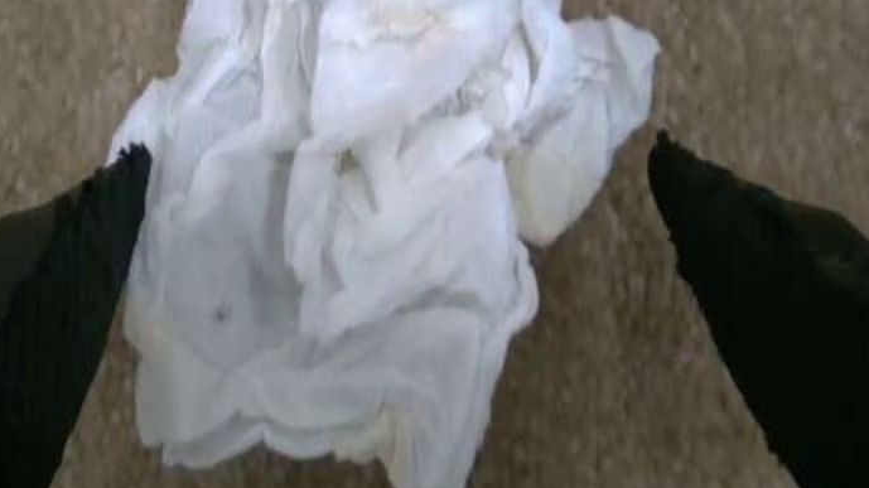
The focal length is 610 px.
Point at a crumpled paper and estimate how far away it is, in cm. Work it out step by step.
Pixel: (355, 133)
Edge pixels: (130, 108), (609, 167)
Apparent size = √((609 − 130)² + (167 − 108)²) = 483 px
True size ≈ 9.3 cm
Distance = focal length × true size / apparent size = 610 × 9.3 / 483 = 11.7 cm
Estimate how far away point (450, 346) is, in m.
0.101
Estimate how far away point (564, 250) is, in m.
0.123
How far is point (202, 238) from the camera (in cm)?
10.9
